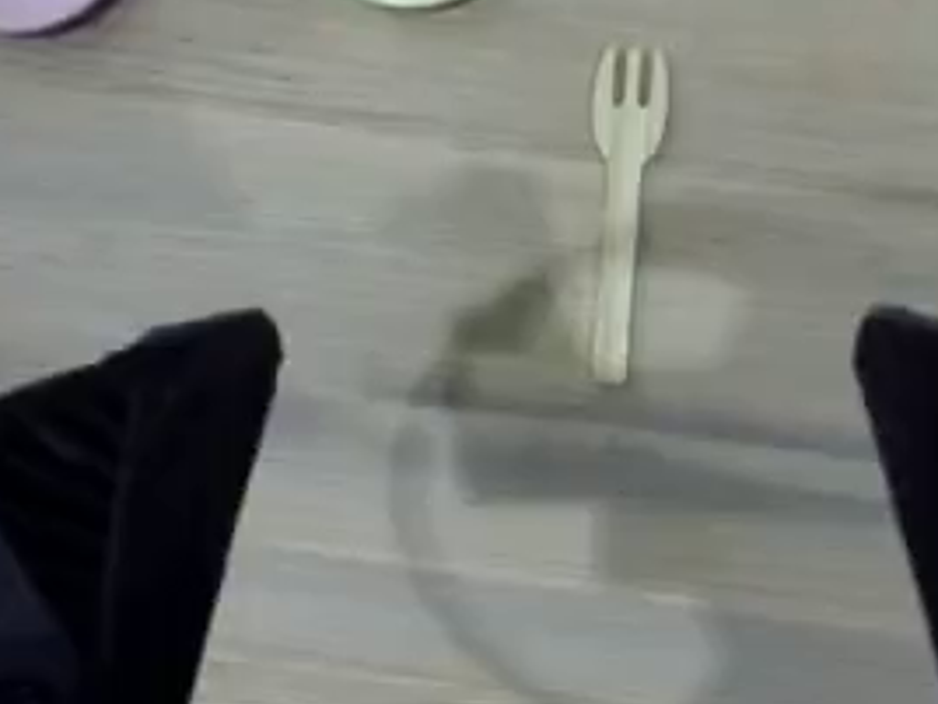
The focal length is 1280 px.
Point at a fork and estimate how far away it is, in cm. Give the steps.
Pixel: (631, 71)
Opposite edges: (630, 47), (630, 373)
Size in pixels = 373 − 47 = 326 px
Real size ≈ 11.0 cm
Depth = focal length × real size ÷ size in pixels = 1280 × 11.0 ÷ 326 = 43.2 cm
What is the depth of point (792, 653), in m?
0.434
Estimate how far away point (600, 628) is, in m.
0.435
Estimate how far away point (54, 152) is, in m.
0.435
